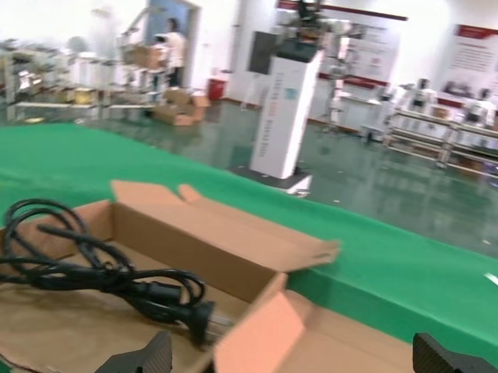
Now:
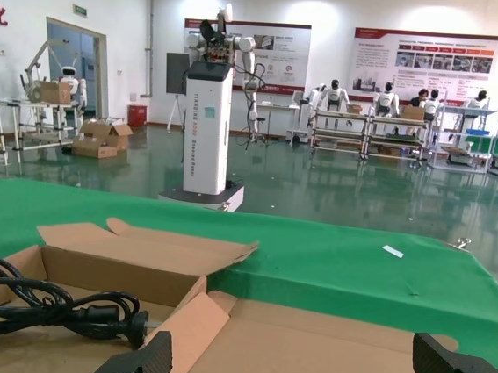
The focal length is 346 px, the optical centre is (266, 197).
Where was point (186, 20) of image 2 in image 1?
[279, 0]
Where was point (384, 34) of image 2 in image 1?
[490, 35]
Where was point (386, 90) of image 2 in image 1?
[481, 97]
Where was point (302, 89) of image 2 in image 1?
[386, 84]
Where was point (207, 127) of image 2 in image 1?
[285, 109]
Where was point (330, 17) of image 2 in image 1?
[431, 11]
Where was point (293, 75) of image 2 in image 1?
[379, 68]
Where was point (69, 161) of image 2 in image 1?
[148, 123]
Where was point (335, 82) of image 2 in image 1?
[423, 81]
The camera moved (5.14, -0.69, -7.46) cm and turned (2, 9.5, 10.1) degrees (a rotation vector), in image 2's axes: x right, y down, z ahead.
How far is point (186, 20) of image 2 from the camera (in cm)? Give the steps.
Match in image 1: (279, 0)
Lens distortion: small
Without the rotation = (279, 0) rotated by (-2, -9.5, -10.1) degrees = (188, 19)
Parallax in x = 188 - 186 = 2 px, too small to triangulate
Depth: about 651.8 cm
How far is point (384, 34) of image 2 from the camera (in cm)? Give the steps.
Match in image 1: (490, 35)
Lens distortion: small
Without the rotation = (490, 35) rotated by (-2, -9.5, -10.1) degrees = (387, 33)
Parallax in x = 387 - 384 = 3 px, too small to triangulate
Depth: about 609.7 cm
